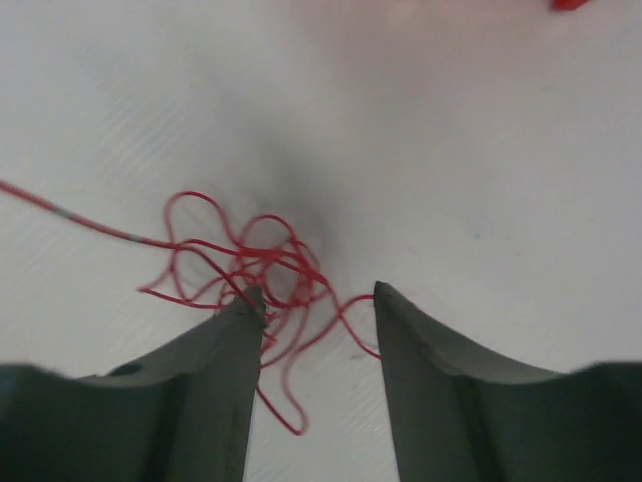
### How far does the spot at pixel (x=408, y=319) lie from the point of view of this shot?
About 0.105 meters.

### Between the spot at pixel (x=296, y=49) and the spot at pixel (x=613, y=87), what's the distance?
About 0.182 meters.

### depth check: the spot at pixel (x=296, y=49) beyond the spot at pixel (x=613, y=87)?
No.

### Determine whether the spot at pixel (x=562, y=329) or the spot at pixel (x=227, y=144) is closer to the camera.
The spot at pixel (x=227, y=144).

### How far off is the spot at pixel (x=515, y=260) from whoever took this picture?
About 0.220 meters.

### Estimate how far from the lens the spot at pixel (x=13, y=236) is.
About 0.177 meters.

### Distance between the spot at pixel (x=408, y=319) and the spot at pixel (x=562, y=329) please
About 0.173 meters.

### how far apart the spot at pixel (x=227, y=144) and the spot at pixel (x=515, y=260)
About 0.168 meters.

